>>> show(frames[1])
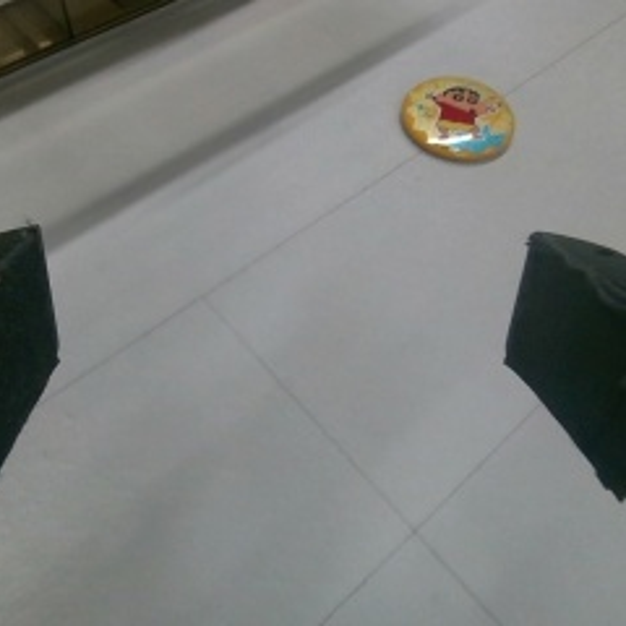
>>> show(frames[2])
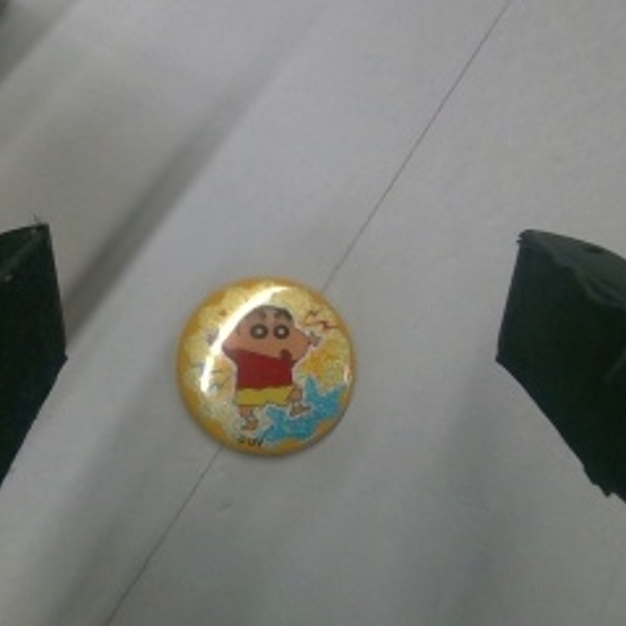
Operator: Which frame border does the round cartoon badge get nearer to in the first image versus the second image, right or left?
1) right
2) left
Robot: 1)
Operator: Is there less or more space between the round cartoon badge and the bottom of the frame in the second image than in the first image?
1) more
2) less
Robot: 2)
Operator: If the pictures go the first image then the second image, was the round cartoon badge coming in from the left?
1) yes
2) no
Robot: 2)
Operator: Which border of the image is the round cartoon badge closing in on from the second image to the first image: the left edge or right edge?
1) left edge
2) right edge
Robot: 2)
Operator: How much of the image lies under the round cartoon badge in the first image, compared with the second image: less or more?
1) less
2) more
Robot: 2)
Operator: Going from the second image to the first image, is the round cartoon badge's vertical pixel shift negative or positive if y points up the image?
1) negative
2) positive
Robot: 2)
